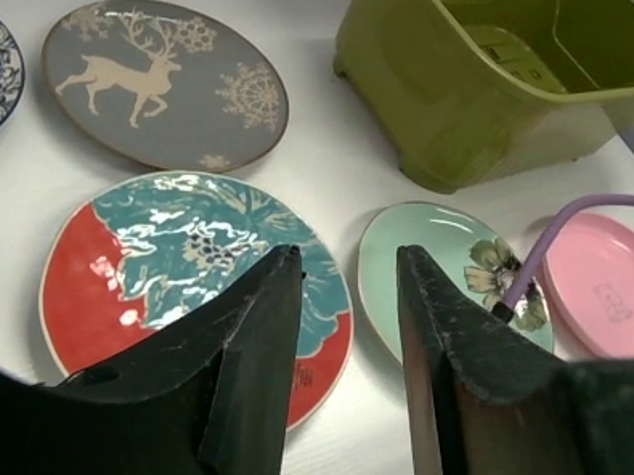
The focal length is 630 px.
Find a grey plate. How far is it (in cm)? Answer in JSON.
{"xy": [153, 77], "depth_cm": 55.7}
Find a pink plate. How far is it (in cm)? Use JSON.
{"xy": [620, 299], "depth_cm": 65.9}
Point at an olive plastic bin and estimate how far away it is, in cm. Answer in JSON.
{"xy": [538, 48], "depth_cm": 88.0}
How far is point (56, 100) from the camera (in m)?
0.480
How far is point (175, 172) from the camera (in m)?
0.485
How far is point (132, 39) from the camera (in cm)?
57.2
